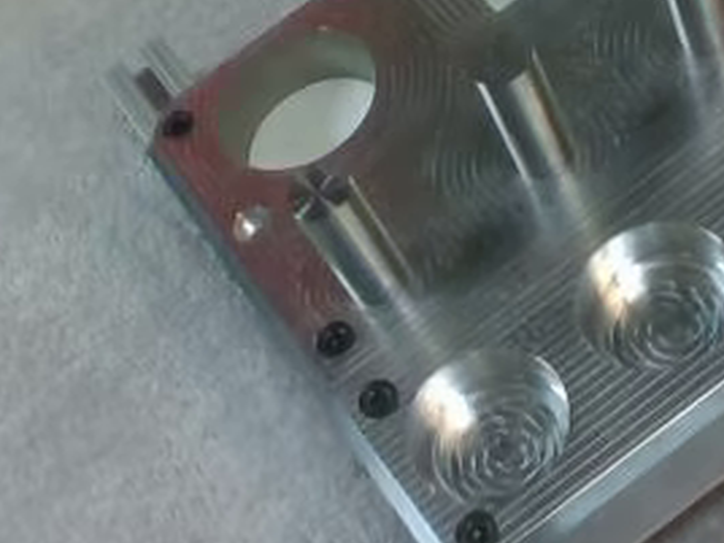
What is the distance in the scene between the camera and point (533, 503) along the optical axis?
38.2cm

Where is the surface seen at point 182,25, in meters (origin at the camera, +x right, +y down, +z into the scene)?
(-0.064, -0.087, 0.583)

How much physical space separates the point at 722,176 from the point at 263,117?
148mm

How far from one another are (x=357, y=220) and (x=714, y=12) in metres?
0.106

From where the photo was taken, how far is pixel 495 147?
43.6 cm

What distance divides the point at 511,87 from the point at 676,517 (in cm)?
12.3

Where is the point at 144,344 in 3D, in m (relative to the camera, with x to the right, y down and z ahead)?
(-0.068, 0.023, 0.517)

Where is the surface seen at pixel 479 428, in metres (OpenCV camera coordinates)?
(0.028, 0.038, 0.397)

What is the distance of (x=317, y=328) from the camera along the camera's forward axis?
42.7 centimetres

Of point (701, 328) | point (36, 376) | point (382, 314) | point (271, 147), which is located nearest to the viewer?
point (701, 328)

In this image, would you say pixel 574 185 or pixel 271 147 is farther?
pixel 271 147

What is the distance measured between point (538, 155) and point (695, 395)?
7.5 centimetres

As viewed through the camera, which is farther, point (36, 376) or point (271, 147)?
point (36, 376)

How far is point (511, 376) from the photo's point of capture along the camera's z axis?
401mm

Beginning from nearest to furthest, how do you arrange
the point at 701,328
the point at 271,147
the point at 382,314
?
the point at 701,328, the point at 382,314, the point at 271,147

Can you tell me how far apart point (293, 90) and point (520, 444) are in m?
0.150

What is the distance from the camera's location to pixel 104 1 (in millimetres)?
603

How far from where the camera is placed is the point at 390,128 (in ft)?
1.482

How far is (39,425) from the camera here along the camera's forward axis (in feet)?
1.692

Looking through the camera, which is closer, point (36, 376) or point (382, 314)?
point (382, 314)

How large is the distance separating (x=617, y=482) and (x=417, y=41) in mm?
147

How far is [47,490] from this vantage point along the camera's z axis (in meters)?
0.503

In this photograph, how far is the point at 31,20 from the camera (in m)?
0.611
